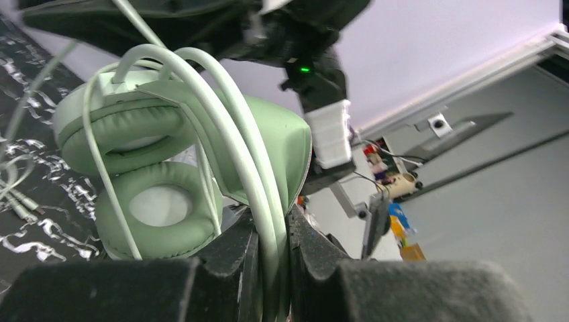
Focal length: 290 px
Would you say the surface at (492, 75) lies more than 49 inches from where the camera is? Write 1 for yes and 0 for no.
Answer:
0
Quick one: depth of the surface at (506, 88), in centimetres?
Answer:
Approx. 313.6 centimetres
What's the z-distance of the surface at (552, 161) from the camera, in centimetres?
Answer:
Approx. 246.5 centimetres
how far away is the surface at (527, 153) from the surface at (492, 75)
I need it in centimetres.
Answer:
Approx. 259.9 centimetres
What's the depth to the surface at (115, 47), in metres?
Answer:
Approx. 0.190 metres
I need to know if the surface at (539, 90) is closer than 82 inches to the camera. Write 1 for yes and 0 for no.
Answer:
0
